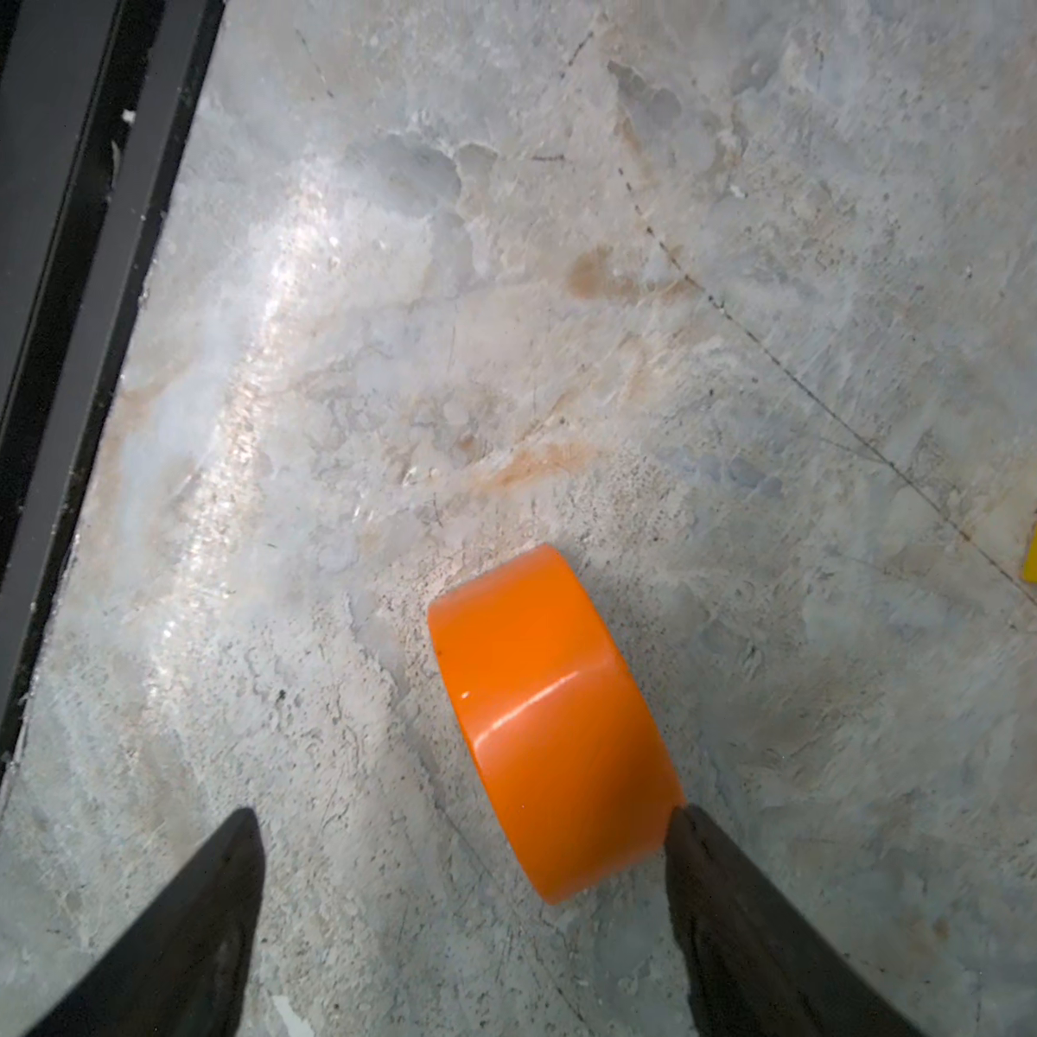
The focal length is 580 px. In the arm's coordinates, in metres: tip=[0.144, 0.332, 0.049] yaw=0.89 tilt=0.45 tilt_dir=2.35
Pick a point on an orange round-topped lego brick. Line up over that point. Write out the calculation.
Orange round-topped lego brick: at (550, 719)
Spot straight below the gripper: (444, 737)
Offset right in the picture ≈ 0.018 m
Offset up in the picture ≈ 0.016 m
Picture right, in the arm's axes = (cos(yaw), sin(yaw)) = (cos(0.89), sin(0.89)) = (0.629, 0.777)
Picture up, in the arm's axes = (-sin(yaw), cos(yaw)) = (-0.777, 0.629)
Move = offset right × picture right + offset up × picture up = 0.018 × (0.629, 0.777) + 0.016 × (-0.777, 0.629) = (-0.001, 0.024) m
New position = tip + move = (0.144, 0.332) + (-0.001, 0.024) = (0.143, 0.356) m
Length of the move = √((-0.001)² + 0.024²) = 0.024 m
Already lined up (within 0.02 m)? 0.024 ≥ 0.02, so no
